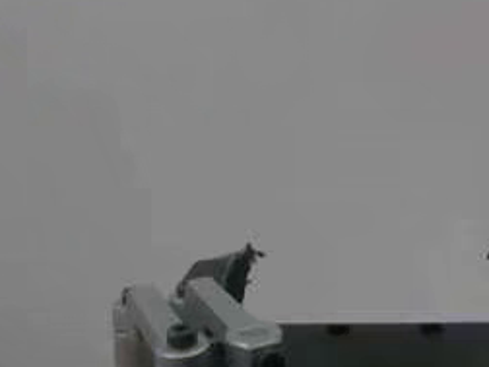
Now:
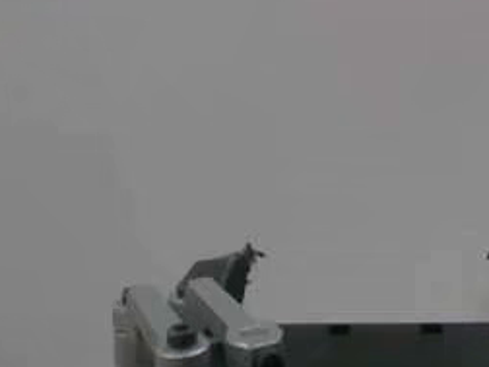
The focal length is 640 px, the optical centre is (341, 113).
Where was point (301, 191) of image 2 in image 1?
[305, 137]
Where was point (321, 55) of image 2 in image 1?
[321, 0]
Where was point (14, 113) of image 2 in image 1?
[13, 66]
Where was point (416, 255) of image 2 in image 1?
[421, 198]
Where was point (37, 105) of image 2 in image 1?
[36, 58]
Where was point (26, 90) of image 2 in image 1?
[24, 42]
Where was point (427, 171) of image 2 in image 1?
[431, 115]
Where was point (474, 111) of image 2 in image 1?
[477, 53]
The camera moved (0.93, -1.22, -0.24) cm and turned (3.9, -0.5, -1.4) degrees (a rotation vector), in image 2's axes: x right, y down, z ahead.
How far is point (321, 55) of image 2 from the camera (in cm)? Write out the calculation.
In image 1: (321, 0)
Lens distortion: small
Without the rotation = (321, 0) rotated by (-3.9, 0.5, 1.4) degrees = (329, 44)
Parallax in y = 44 - 55 = -11 px
Pixels from centre = 44 - 113 = -69 px
Depth = (focal length * move down - pixels from centre * move ahead) / parallax = (640 * (-1.22) - (-69) * (-0.24)) / (-11) = (-780.8 - 16.56) / (-11) = -797.36 / (-11) = 72.5 cm
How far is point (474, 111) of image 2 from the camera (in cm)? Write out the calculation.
In image 1: (477, 53)
Lens distortion: small
Without the rotation = (477, 53) rotated by (-3.9, 0.5, 1.4) degrees = (483, 100)
Parallax in y = 100 - 111 = -11 px
Pixels from centre = 100 - 113 = -13 px
Depth = (focal length * move down - pixels from centre * move ahead) / parallax = (640 * (-1.22) - (-13) * (-0.24)) / (-11) = (-780.8 - 3.12) / (-11) = -783.92 / (-11) = 71.3 cm
